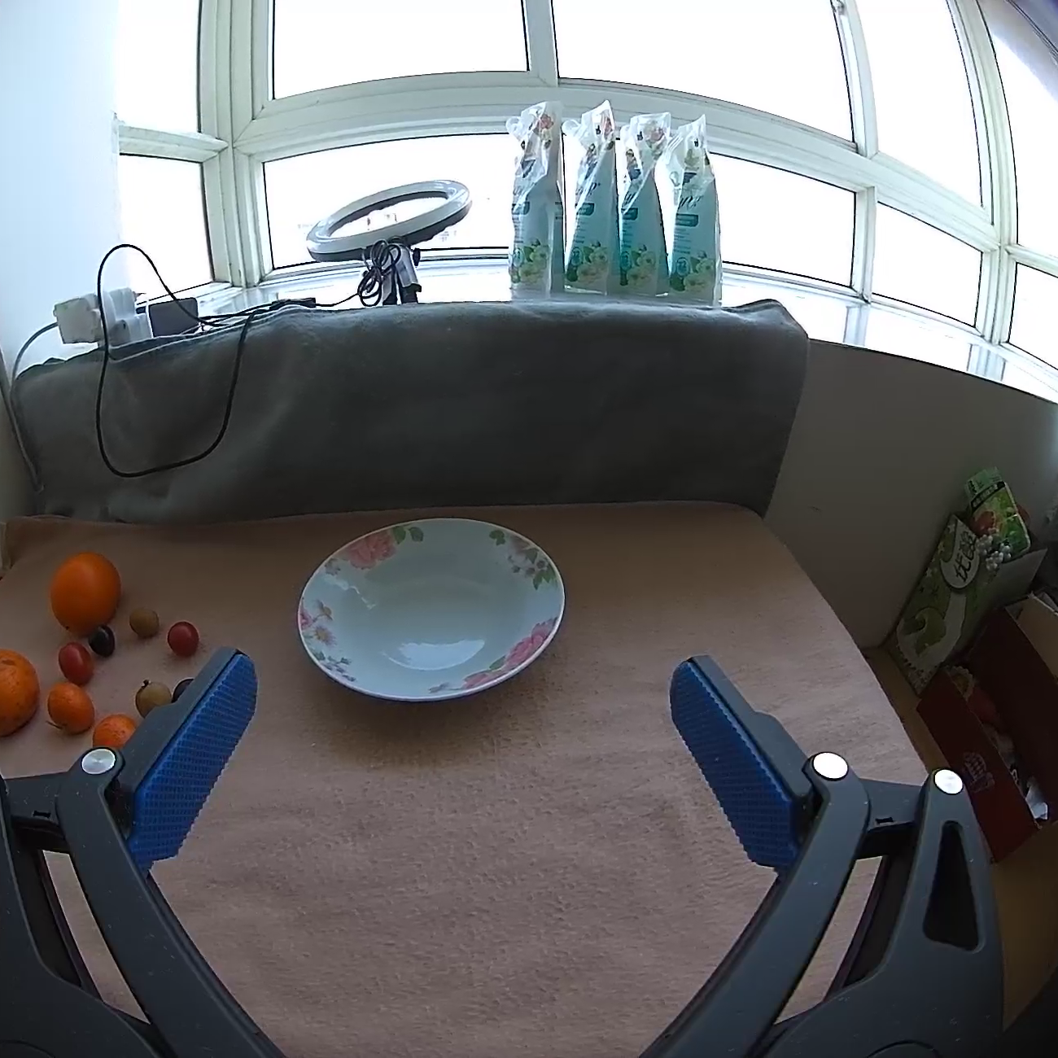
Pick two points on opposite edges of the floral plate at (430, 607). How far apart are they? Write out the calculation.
Actual size ≈ 17.9 cm
Edges: (298, 610), (564, 610)
Apparent size = 564 − 298 = 266 px
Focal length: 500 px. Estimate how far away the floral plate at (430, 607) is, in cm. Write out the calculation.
Depth = focal length × actual size ÷ apparent size = 500 × 17.9 ÷ 266 = 33.6 cm
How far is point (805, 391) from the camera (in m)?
0.379
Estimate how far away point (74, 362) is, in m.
0.402
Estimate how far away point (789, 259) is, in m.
0.980
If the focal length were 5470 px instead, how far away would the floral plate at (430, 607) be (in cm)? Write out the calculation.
Depth = focal length × actual size ÷ apparent size = 5470 × 17.9 ÷ 266 = 368.1 cm
